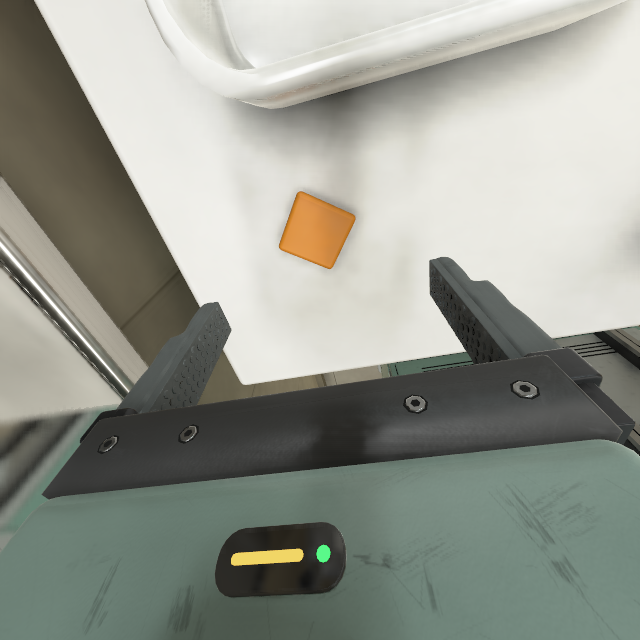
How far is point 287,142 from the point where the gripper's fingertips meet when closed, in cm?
13.3

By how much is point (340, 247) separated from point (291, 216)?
0.048 metres

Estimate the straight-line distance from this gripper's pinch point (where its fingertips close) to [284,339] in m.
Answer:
0.168

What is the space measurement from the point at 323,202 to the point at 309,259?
4.9cm

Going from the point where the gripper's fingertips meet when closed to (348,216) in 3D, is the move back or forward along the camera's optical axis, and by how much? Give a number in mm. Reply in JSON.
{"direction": "forward", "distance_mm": 78}

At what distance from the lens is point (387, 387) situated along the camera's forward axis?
0.206ft

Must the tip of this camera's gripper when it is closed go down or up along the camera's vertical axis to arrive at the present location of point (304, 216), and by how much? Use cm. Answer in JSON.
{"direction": "up", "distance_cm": 7.2}

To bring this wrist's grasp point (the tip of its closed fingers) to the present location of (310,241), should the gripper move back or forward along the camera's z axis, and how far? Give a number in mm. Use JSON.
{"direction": "forward", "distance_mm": 89}

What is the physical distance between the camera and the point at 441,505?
0.137 ft

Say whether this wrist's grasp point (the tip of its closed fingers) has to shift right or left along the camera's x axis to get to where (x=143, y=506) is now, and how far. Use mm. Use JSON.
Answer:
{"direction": "left", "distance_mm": 33}

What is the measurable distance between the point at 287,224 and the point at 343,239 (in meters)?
0.048

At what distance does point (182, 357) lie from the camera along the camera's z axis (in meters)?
0.116

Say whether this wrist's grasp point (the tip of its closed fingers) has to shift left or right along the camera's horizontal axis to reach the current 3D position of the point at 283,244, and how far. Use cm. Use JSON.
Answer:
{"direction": "left", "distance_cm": 3.3}

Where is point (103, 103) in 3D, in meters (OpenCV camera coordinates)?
(-0.150, -0.150, 0.197)

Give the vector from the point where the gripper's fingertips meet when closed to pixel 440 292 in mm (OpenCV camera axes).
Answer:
(54, -1, -22)

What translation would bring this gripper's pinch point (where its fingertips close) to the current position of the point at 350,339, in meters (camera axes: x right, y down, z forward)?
(0.032, 0.033, 0.158)

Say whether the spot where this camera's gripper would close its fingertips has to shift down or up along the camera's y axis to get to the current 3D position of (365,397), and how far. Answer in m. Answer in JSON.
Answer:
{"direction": "down", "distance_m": 0.029}

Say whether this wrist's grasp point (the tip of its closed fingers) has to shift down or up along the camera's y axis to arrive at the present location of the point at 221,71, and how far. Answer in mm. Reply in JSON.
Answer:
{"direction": "up", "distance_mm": 93}

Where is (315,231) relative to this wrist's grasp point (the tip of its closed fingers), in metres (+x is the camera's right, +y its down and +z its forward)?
(-0.005, -0.062, 0.085)

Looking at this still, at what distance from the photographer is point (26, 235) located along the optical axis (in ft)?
0.622
